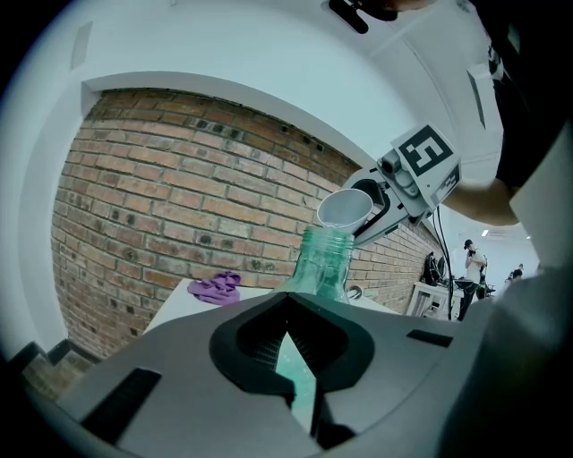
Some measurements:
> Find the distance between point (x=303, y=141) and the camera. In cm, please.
It's 55.3cm away.
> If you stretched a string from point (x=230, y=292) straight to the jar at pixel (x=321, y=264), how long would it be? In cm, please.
Just about 33.1cm.
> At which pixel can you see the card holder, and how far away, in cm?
This photo doesn't show any card holder.
